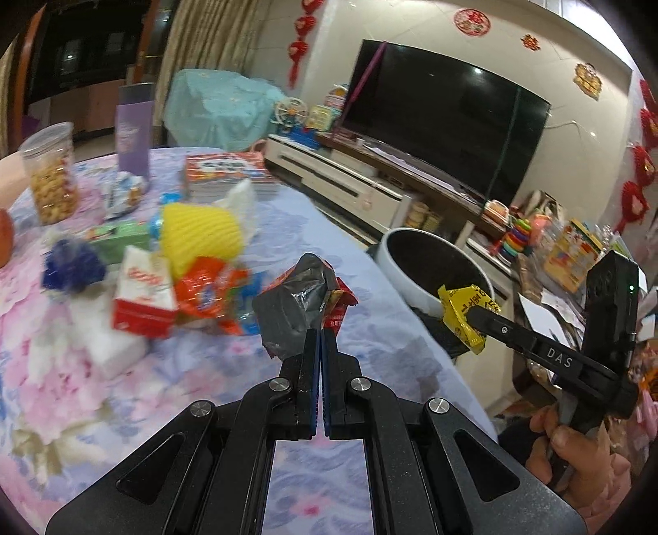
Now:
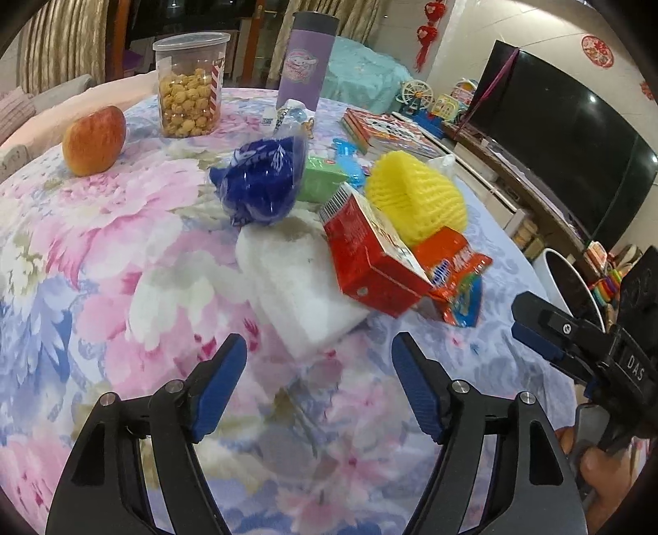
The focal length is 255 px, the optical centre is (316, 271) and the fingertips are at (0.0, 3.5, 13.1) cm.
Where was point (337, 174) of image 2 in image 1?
[138, 235]
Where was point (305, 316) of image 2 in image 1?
[95, 349]
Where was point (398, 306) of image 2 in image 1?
[159, 331]
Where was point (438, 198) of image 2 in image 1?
[194, 233]
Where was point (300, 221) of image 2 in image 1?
[99, 284]
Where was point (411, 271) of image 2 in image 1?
[146, 305]
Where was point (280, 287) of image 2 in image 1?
[83, 333]
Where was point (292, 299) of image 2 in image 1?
[89, 339]
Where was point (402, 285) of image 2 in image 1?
[147, 315]
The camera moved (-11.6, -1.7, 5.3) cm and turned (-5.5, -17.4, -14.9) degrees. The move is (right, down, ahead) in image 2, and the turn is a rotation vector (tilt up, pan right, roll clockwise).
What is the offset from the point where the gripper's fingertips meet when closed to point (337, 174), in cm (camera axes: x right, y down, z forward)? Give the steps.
Same point in image 1: (138, 235)
Lens distortion: too large to triangulate
Depth ≈ 20.9 cm
Right of the camera ≈ 1.8 cm
Down from the camera ≈ -8.4 cm
From the fingertips = (right, down, depth) − fingertips = (1.8, -8.4, 20.9) − (0.0, 3.5, 13.1) = (1.8, -11.9, 7.8) cm
Between the fingers? no
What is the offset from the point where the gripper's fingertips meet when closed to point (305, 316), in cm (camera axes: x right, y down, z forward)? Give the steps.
Same point in image 1: (95, 349)
Lens distortion: too large to triangulate
Depth ≈ 11.8 cm
Right of the camera = (x − centre x) × depth ÷ focal length = (305 − 316) × 11.8 ÷ 255 = -0.5 cm
Down from the camera = (y − centre y) × depth ÷ focal length = (316 − 271) × 11.8 ÷ 255 = 2.1 cm
From the fingertips = (right, down, depth) − fingertips = (-0.5, 2.1, 11.8) − (0.0, 3.5, 13.1) = (-0.5, -1.4, -1.3) cm
Between the fingers? maybe
